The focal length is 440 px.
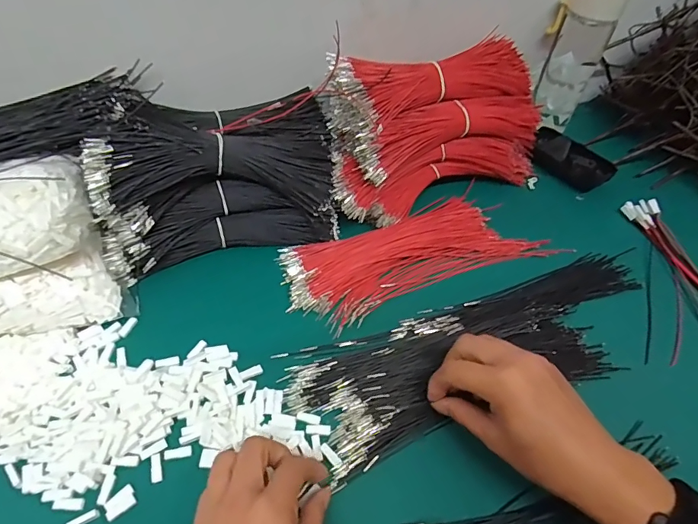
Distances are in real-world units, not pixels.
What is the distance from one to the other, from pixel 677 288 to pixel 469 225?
0.217m

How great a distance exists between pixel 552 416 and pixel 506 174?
333 mm

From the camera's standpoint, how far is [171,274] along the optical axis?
45.0cm

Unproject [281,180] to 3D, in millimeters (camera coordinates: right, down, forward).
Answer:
(-67, -81, 440)

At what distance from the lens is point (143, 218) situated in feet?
1.341

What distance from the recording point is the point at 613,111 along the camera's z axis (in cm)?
62.5

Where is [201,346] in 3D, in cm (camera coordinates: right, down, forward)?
(-13.2, 7.5, 39.5)

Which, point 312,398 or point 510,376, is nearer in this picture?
point 510,376

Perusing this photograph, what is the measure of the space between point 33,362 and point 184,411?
0.139 m

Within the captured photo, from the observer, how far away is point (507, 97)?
0.509 metres

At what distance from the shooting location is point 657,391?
0.630 m

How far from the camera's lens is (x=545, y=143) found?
58.2 centimetres

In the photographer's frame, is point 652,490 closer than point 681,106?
Yes

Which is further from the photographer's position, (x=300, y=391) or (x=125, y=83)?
(x=125, y=83)

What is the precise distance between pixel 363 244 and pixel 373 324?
0.085 metres

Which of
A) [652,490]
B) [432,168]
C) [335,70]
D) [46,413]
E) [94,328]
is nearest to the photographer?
[652,490]

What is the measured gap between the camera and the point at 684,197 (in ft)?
1.816

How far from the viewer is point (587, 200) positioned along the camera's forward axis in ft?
1.765

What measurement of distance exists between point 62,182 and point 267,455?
286 mm

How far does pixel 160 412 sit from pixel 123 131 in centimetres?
24.9

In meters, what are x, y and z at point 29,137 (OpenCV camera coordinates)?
(-0.271, -0.106, 0.375)

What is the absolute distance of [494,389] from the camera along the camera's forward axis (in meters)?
0.292

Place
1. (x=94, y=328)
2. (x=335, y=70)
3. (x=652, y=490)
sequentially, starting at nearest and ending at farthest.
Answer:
(x=652, y=490)
(x=94, y=328)
(x=335, y=70)
